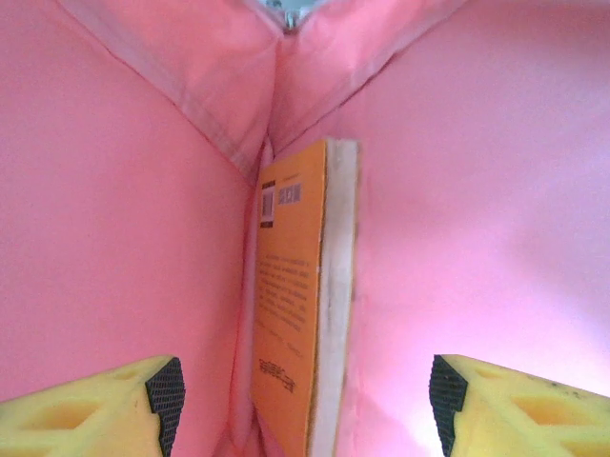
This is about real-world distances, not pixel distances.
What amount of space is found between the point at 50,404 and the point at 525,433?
8.2cm

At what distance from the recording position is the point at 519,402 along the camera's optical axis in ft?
0.228

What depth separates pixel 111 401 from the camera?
6.7 centimetres

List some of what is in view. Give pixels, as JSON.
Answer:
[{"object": "orange book", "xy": [291, 305]}]

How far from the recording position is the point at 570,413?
6.6 centimetres

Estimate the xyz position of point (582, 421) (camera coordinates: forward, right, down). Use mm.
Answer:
(63, 47, 32)

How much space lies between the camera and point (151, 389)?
7.6 cm

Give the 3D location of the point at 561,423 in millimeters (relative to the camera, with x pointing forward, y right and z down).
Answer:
(68, 47, 35)

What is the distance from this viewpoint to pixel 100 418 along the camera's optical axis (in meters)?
0.062

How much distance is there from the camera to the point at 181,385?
9.3 centimetres

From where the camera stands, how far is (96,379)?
0.251 ft

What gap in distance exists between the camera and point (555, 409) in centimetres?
7.0
